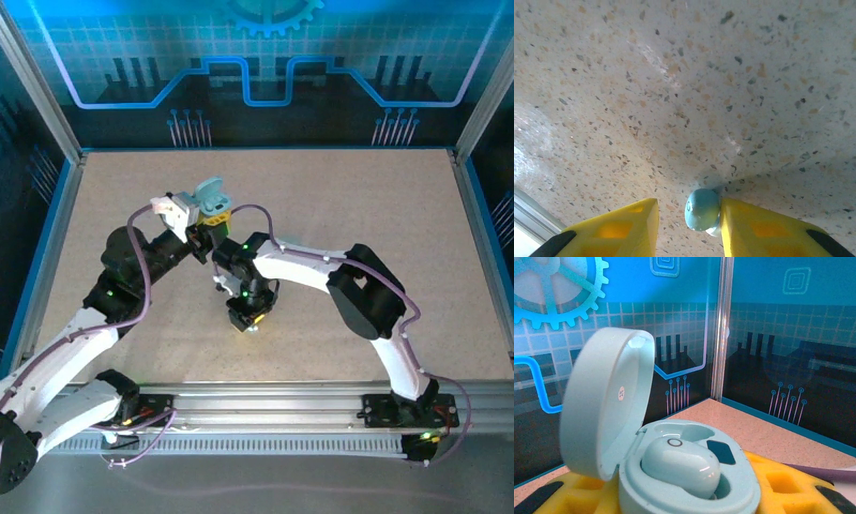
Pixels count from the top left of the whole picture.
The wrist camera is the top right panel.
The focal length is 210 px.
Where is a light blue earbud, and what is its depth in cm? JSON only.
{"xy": [702, 209], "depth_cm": 8.8}
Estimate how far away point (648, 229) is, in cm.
7.4
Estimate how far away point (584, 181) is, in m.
0.13
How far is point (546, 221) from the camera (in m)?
0.18
